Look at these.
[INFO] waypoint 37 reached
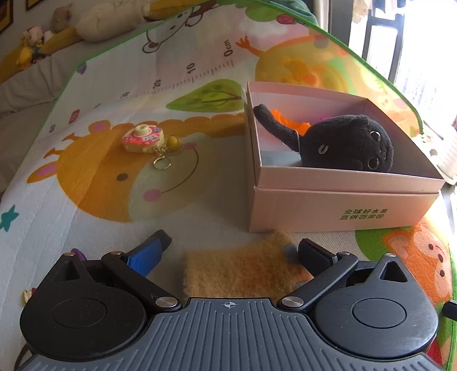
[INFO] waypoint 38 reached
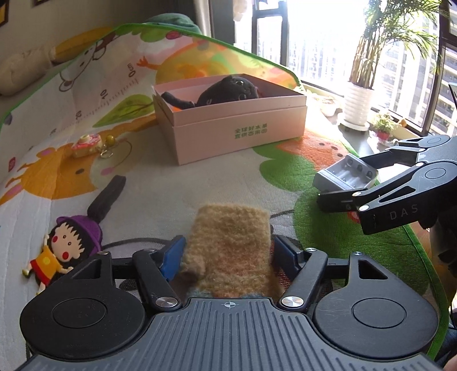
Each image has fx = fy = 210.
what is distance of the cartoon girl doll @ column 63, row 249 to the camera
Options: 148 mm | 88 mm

148 mm

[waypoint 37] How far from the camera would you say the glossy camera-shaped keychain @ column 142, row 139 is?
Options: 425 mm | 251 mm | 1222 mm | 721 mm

251 mm

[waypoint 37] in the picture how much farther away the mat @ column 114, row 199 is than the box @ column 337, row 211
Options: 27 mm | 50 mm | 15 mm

50 mm

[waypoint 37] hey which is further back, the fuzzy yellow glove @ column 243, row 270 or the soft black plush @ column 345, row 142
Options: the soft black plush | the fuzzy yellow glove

the soft black plush

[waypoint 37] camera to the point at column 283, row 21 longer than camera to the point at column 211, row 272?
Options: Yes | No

Yes

